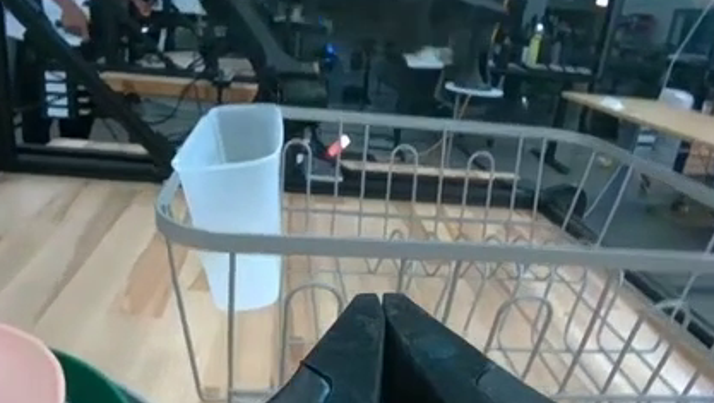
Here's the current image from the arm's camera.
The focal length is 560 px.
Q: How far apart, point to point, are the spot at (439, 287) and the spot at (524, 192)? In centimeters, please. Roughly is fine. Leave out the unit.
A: 32
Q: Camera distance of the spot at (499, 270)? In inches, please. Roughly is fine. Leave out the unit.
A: 23
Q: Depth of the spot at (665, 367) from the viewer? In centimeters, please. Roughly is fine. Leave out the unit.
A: 42
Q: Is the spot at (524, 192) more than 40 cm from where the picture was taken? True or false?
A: true
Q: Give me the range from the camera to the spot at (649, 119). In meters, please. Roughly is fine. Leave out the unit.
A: 2.90
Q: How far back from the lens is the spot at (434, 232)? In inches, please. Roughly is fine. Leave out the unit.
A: 26
